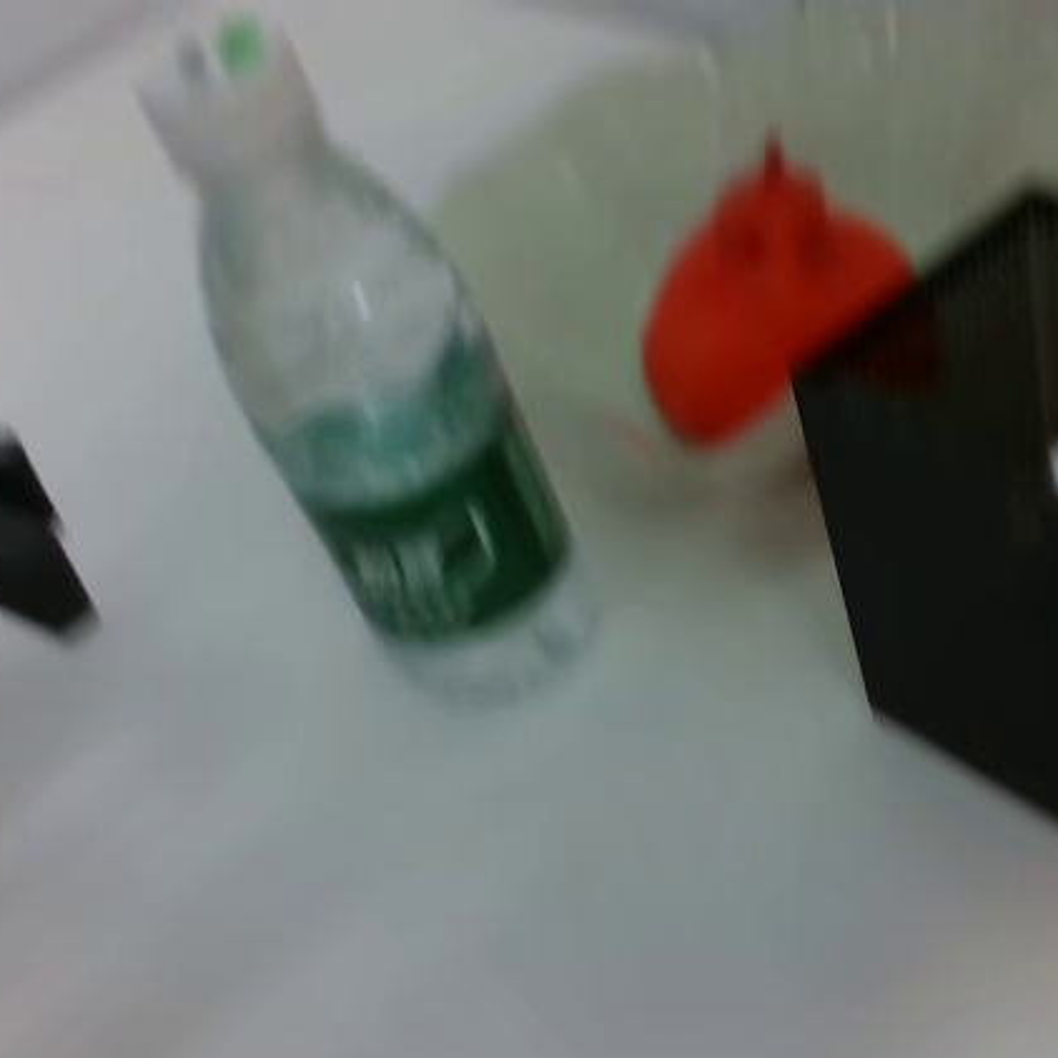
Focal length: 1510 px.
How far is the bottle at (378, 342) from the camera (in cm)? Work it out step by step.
True size ~ 5.7 cm
Endpoints: (247, 416), (468, 292)
Apparent size = sqrt((468 - 247)**2 + (416 - 292)**2) = 253 px
Depth = focal length * true size / apparent size = 1510 * 5.7 / 253 = 34.0 cm
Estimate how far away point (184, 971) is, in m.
0.37
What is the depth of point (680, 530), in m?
0.43
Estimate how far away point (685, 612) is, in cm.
41.1
